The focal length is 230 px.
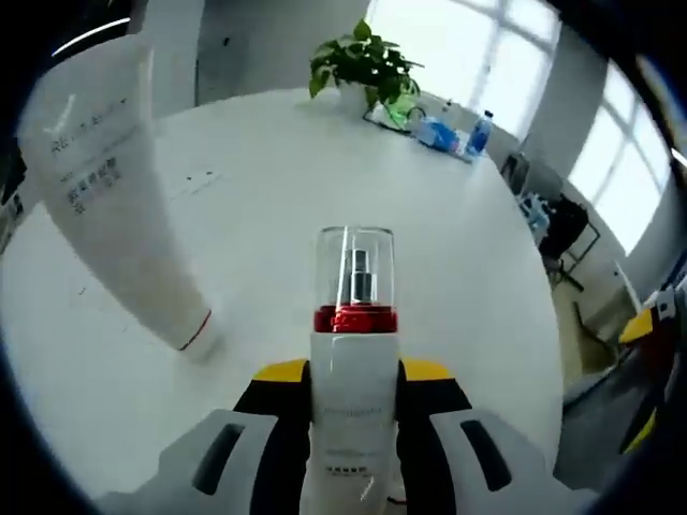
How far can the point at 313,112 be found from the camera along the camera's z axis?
2.075 ft

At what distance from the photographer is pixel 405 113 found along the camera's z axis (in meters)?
0.80

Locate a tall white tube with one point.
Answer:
[120, 193]

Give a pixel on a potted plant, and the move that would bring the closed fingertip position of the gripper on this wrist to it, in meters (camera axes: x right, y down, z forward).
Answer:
(363,67), offset (0.052, -0.647, 0.404)

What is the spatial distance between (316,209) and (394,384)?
0.23 metres

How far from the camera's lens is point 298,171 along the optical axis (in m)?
0.33

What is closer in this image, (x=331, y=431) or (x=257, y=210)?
(x=331, y=431)

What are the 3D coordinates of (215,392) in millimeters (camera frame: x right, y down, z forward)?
(-91, 93, 118)

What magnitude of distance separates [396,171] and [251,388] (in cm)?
42.5

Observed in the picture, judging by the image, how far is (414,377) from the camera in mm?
81

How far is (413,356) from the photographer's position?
0.17m

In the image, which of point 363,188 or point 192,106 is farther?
point 192,106

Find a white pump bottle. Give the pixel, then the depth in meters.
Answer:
(353, 354), 0.083 meters

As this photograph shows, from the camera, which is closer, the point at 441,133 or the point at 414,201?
the point at 414,201

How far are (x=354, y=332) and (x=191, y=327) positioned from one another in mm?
96

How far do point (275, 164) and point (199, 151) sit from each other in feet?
0.56

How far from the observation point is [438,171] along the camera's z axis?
0.48 metres

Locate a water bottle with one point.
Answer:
[480,131]

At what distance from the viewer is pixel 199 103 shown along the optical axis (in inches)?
83.54

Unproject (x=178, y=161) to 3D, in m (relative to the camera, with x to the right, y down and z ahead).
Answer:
(-0.301, -0.171, 0.297)

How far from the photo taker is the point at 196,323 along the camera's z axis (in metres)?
0.11
